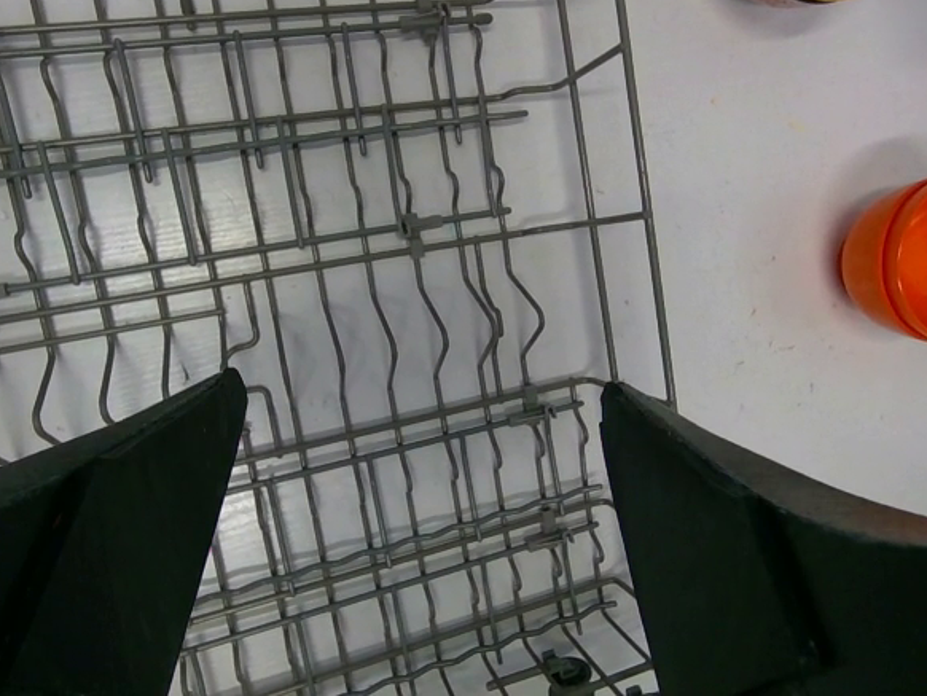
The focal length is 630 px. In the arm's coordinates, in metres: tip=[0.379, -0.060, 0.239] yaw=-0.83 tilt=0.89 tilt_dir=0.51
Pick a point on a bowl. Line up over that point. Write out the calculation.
Bowl: at (919, 269)
Spot straight below the gripper: (334, 340)
Error right in the picture ≈ 0.374 m
Error up in the picture ≈ 0.048 m
Picture right, in the arm's axes = (cos(yaw), sin(yaw)) = (cos(-0.83), sin(-0.83)) = (0.675, -0.738)
Picture up, in the arm's axes = (-sin(yaw), cos(yaw)) = (0.738, 0.675)
Move = error right * picture right + error up * picture up = 0.374 * (0.675, -0.738) + 0.048 * (0.738, 0.675) = (0.288, -0.244) m
Goal = tip + move = (0.379, -0.060) + (0.288, -0.244) = (0.667, -0.304) m
Length of the move = sqrt(0.288^2 + (-0.244)^2) = 0.377 m
Lined up to begin with (within 0.02 m)? 0.377 >= 0.02, so no
